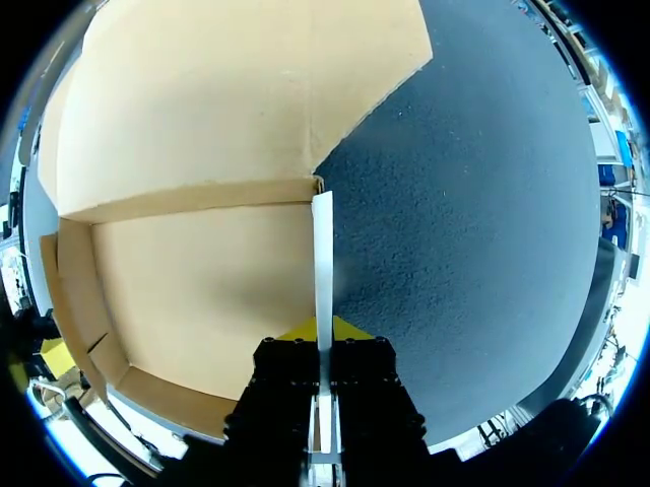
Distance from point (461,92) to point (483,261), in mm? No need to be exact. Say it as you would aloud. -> one hundred nine millimetres
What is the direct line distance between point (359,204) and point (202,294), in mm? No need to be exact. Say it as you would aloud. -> ninety-five millimetres
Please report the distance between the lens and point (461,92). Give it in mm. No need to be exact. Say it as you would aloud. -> eighty-nine millimetres
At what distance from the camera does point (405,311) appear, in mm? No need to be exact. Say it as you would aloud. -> one hundred eleven millimetres
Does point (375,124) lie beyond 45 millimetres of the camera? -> yep
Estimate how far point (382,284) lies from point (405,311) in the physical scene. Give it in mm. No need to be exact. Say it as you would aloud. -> twenty-three millimetres
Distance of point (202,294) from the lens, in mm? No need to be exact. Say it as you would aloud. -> one hundred one millimetres
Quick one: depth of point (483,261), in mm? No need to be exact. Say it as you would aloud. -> one hundred seven millimetres
